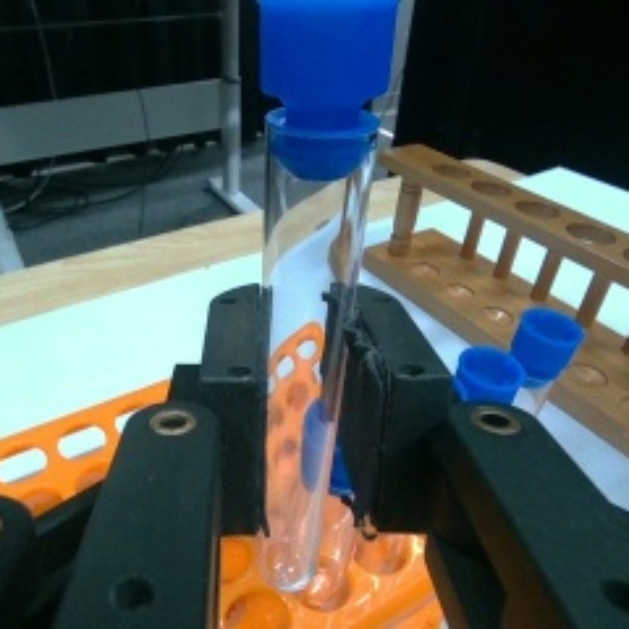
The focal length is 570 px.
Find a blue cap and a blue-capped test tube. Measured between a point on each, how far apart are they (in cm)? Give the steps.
Blue cap: pixel (549, 334), depth ≈ 15.3 cm
Blue-capped test tube: pixel (326, 35), depth ≈ 5.4 cm
Difference across the image ≈ 8.1 cm
Depth difference = 15.3 - 5.4 = 9.9 cm
Straight-line distance = √(difference across the image² + depth difference²) = √(8.1² + 9.9²) = 12.8 cm
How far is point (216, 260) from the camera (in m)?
0.456
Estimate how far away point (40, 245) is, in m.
1.688
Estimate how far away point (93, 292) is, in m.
0.417
